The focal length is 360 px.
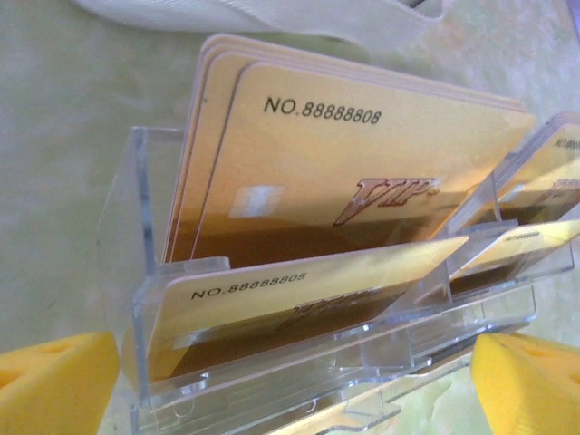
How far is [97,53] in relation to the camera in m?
0.148

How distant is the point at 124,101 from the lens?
15.0 cm

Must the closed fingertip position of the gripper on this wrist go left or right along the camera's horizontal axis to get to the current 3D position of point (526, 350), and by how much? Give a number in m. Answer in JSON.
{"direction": "right", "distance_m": 0.051}

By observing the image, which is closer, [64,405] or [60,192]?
[64,405]

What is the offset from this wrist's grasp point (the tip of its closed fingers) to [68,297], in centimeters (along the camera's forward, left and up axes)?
(3.2, 8.1, 0.1)

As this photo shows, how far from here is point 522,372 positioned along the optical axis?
75 mm

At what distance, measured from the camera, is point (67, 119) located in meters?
0.138

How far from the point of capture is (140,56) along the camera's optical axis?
0.157 meters

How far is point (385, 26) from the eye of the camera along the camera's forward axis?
0.174 meters

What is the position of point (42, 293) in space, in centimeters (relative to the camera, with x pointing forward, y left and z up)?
(12.4, 8.7, -2.7)

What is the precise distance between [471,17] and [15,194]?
0.371 meters

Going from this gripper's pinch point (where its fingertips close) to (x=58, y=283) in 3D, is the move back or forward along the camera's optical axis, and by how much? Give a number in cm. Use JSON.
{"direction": "forward", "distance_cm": 3.2}

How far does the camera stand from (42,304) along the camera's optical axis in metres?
0.123

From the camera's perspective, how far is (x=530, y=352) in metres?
0.076

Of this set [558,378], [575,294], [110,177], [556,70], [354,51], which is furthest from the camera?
[556,70]

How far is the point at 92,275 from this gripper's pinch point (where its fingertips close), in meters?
0.084

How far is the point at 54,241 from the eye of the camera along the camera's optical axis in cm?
12.8

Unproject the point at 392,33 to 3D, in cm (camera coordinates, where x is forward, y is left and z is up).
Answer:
(18.2, -5.3, 9.5)

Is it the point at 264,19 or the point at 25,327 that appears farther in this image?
the point at 264,19

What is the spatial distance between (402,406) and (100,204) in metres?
0.187

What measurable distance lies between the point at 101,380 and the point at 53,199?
75mm

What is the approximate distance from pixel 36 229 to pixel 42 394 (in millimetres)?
79

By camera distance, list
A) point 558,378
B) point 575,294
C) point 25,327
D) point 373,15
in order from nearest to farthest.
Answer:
point 558,378 < point 25,327 < point 373,15 < point 575,294

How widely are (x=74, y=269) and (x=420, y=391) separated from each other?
193 millimetres

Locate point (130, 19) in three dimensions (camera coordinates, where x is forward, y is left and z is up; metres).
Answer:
(0.151, 0.069, 0.085)

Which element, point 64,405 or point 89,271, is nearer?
point 64,405

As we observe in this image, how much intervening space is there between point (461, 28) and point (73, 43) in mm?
304
